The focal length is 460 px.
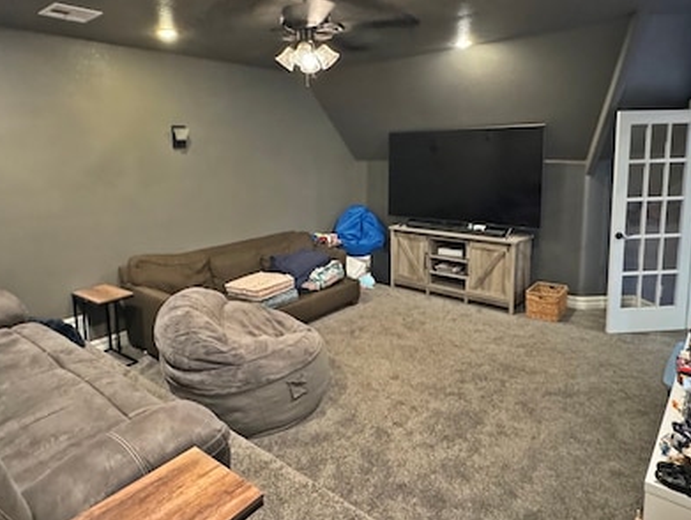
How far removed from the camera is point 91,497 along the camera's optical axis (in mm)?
1418

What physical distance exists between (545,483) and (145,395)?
1974 mm

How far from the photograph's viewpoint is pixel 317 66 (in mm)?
2606

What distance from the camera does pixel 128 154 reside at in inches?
146

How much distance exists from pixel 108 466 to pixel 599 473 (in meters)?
2.32

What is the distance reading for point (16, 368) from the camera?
225 cm

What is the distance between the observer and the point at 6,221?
3.12 meters

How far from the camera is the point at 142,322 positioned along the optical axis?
11.7 feet

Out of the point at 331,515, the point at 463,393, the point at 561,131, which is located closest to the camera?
the point at 331,515

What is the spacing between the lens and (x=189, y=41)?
3.44 m

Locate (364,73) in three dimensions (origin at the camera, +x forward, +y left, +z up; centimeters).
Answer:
(456, -19, 195)

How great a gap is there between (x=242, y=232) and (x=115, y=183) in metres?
1.43

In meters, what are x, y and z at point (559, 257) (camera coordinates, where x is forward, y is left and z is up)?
(4.88, -2.19, 0.06)

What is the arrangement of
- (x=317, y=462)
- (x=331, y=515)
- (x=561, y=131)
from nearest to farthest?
(x=331, y=515) < (x=317, y=462) < (x=561, y=131)

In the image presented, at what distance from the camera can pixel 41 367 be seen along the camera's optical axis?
2283 millimetres

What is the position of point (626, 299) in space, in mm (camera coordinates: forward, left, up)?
(4521, -2611, -335)

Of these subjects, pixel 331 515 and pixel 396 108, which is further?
pixel 396 108

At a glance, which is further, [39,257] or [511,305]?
[511,305]

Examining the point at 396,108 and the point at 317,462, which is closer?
the point at 317,462

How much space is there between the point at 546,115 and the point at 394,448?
332cm

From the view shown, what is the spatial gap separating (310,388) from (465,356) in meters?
1.48

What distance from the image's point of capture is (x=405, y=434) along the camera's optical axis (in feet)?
9.14

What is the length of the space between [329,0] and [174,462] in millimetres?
2465
